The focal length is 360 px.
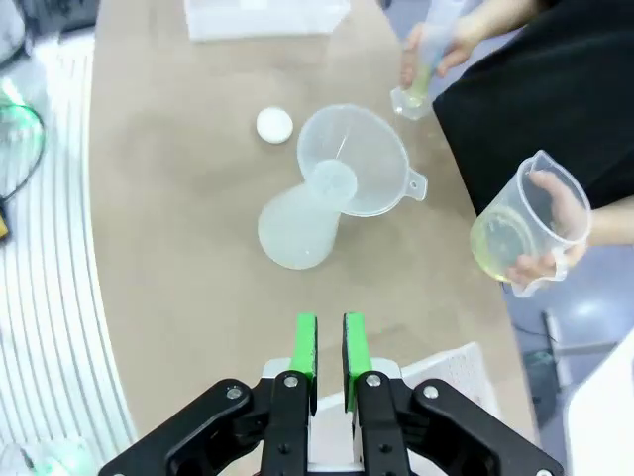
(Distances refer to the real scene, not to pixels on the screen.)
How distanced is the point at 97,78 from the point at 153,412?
19.52 inches

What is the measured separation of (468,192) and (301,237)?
375 millimetres

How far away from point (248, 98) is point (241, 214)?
0.635 feet

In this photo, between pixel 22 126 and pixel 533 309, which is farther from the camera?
pixel 533 309

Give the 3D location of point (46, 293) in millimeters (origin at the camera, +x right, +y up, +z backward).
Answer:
(-455, -81, -474)

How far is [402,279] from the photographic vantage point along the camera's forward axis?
516mm

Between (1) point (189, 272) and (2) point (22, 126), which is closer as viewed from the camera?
(1) point (189, 272)

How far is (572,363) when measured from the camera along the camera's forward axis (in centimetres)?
156.3

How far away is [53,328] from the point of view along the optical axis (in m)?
0.465

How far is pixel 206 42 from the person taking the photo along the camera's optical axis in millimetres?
528

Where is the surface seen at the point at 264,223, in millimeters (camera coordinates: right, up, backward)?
(-72, 27, -469)

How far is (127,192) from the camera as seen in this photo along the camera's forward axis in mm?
432

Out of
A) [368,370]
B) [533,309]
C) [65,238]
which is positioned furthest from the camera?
[533,309]

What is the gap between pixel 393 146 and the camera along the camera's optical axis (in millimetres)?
304

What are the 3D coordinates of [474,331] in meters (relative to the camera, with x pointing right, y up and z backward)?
(0.248, -0.140, -0.529)

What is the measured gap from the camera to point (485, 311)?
0.547 m

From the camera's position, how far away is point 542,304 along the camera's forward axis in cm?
175.7

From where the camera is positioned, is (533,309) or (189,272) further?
(533,309)

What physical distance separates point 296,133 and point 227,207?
0.161 m

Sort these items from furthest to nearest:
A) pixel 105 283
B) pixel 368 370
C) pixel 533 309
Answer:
1. pixel 533 309
2. pixel 105 283
3. pixel 368 370

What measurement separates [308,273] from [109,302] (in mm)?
263

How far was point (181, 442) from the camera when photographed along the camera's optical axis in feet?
0.267

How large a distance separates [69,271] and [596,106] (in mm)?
834
